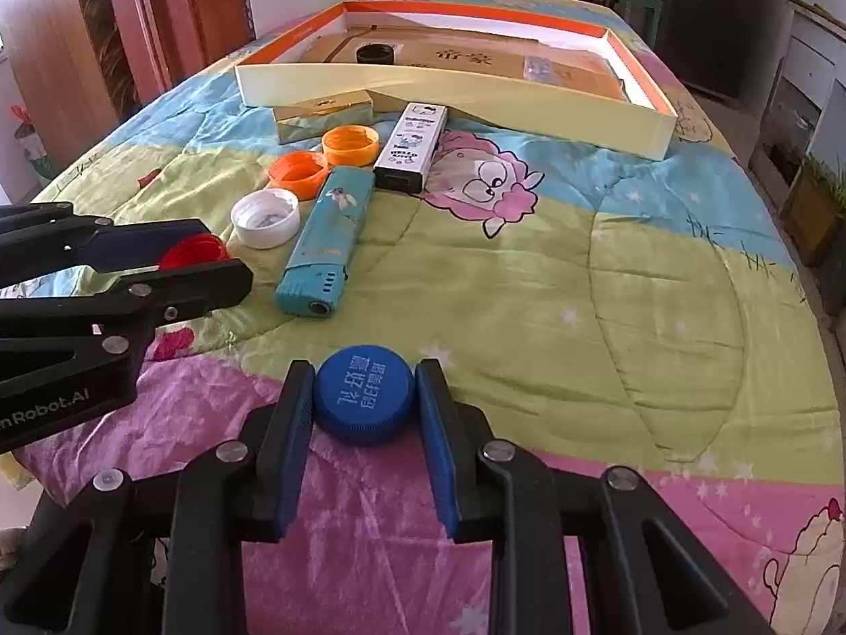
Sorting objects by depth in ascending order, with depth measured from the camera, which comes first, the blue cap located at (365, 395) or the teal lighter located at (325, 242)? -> the blue cap
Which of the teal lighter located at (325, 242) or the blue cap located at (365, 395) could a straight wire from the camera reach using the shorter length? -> the blue cap
